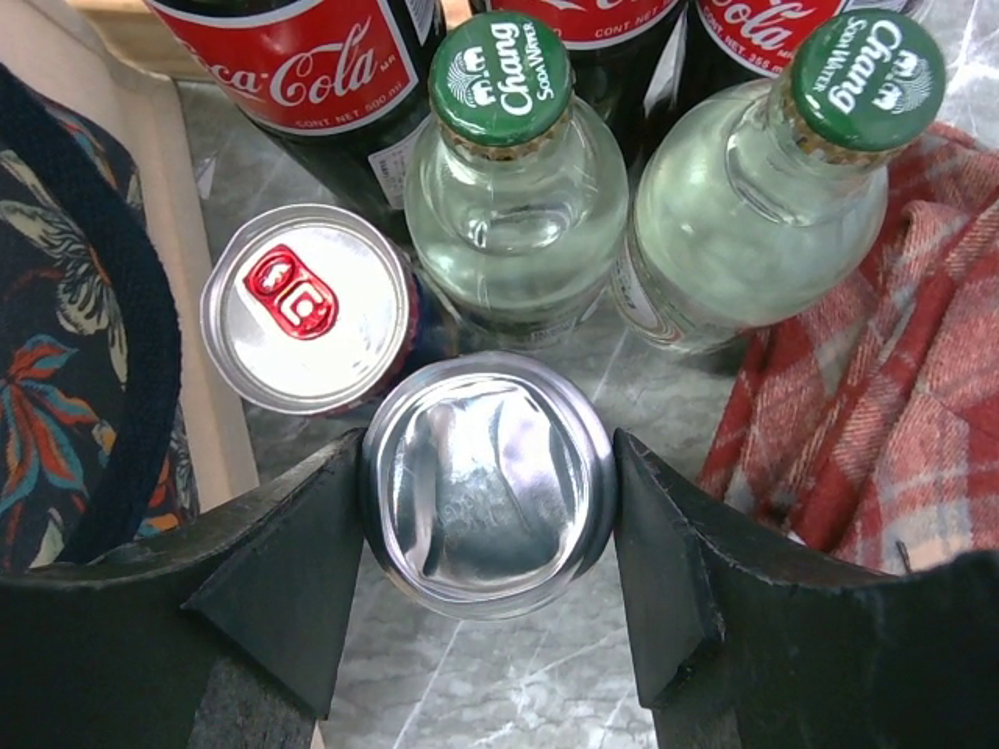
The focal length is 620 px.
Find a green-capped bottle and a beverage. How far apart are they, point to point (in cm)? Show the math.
Green-capped bottle: pixel (515, 180), depth ≈ 13.2 cm
Beverage: pixel (317, 315), depth ≈ 14.7 cm
Offset in the image plane ≈ 5.5 cm
Depth offset = 14.7 − 13.2 = 1.5 cm
Distance = √(offset in the image plane² + depth offset²) = √(5.5² + 1.5²) = 5.7 cm
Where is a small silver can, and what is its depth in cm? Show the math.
Location: (487, 484)
Edge pixels: (487, 353), (487, 618)
Apparent span = 618 − 353 = 265 px
True span ≈ 5.3 cm
Distance = focal length × true span / apparent span = 620 × 5.3 / 265 = 12.4 cm
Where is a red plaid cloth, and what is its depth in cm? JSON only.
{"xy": [859, 436], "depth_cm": 22.6}
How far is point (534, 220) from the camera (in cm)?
14.9
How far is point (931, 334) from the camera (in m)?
0.23
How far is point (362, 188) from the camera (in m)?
0.20
